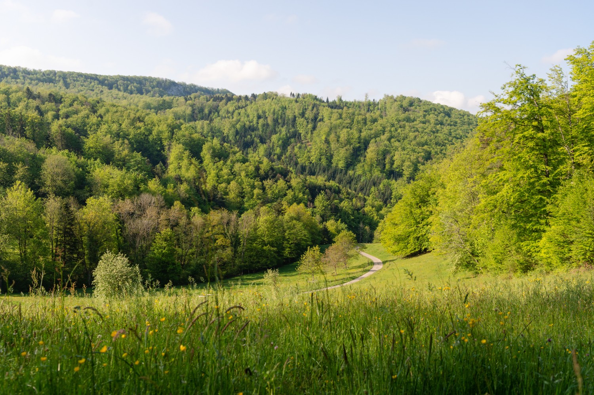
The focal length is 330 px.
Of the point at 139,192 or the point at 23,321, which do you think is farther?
the point at 139,192

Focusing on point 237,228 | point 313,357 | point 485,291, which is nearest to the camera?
point 313,357

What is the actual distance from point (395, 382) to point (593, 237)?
21.6m

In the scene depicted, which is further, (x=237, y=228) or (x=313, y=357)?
(x=237, y=228)

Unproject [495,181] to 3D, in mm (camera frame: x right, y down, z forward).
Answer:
(13033, -1076, 21891)

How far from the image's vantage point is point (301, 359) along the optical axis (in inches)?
103

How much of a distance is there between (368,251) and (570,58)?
5749 cm

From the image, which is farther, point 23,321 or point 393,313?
point 393,313

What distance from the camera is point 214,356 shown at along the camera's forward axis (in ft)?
7.21

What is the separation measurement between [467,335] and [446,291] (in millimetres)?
3664

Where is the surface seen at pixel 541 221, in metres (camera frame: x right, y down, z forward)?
(15.46, 1.51, 21.09)

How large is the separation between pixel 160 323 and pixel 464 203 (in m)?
31.1

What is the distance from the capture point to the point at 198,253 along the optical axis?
192 feet

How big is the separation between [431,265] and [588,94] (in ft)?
76.1

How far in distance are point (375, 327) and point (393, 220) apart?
51.3m

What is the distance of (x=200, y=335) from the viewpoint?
76.9 inches

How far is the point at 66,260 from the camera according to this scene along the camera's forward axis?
42156 millimetres

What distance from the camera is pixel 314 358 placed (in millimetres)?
2646

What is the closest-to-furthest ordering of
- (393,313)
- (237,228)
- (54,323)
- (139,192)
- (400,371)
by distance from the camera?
(400,371), (54,323), (393,313), (237,228), (139,192)

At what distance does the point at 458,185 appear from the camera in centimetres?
3131

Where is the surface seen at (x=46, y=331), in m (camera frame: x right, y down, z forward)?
(-2.25, 1.21, 3.01)

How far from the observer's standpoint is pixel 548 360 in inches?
101

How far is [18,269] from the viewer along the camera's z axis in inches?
1505
